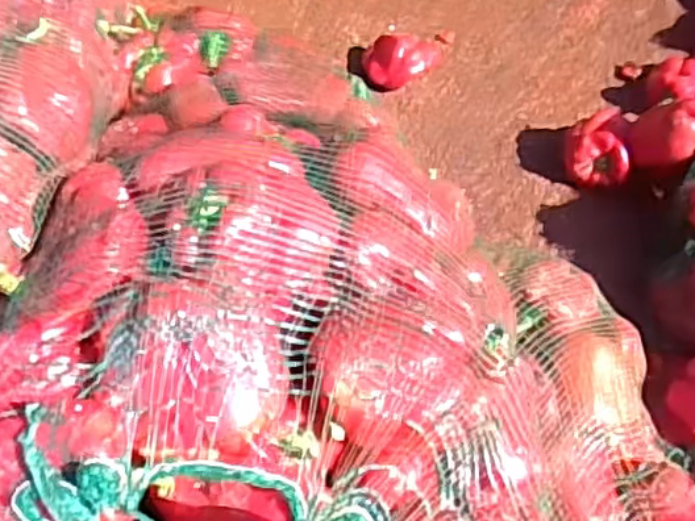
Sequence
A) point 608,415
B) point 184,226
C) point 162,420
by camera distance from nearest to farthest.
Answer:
1. point 162,420
2. point 184,226
3. point 608,415

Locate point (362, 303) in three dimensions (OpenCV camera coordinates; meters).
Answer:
(0.010, 0.029, 0.529)

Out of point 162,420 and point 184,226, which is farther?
point 184,226

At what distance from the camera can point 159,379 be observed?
481 millimetres

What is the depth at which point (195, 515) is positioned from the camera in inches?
19.69

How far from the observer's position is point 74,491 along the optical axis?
45.8cm

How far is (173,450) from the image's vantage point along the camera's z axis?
18.75 inches

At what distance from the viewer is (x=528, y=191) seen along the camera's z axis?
1165 millimetres

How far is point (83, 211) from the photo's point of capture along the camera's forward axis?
1.849 ft

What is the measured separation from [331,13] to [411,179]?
0.844 meters

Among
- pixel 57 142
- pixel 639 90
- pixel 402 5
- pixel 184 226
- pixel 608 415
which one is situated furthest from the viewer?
pixel 402 5

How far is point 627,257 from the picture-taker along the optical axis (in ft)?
3.695

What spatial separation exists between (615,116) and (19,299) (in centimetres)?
86.7

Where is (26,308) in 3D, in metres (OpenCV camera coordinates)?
(-0.208, 0.031, 0.512)

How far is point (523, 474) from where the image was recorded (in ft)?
1.753

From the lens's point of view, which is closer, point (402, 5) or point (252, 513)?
point (252, 513)

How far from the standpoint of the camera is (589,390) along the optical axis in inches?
33.01

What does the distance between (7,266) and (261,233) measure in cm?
17.5

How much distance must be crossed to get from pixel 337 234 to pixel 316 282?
0.147 feet

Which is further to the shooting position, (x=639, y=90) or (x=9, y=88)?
(x=639, y=90)

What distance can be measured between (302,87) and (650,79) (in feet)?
2.125

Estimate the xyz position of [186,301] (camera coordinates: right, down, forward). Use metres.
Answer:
(-0.101, 0.026, 0.493)

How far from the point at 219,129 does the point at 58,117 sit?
0.143 meters
